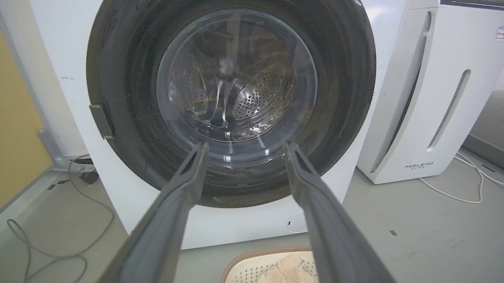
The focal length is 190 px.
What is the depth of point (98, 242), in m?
0.622
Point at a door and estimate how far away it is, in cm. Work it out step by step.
Position in the image: (346, 78)
Endpoints: (93, 103), (369, 103)
Apparent size = 369 - 93 = 276 px
Actual size ~ 48.6 cm
Depth = focal length * actual size / apparent size = 190 * 48.6 / 276 = 33.5 cm
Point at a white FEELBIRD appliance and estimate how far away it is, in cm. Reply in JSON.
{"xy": [425, 118], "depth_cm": 65.9}
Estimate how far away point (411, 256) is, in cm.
57.1
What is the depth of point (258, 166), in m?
0.440
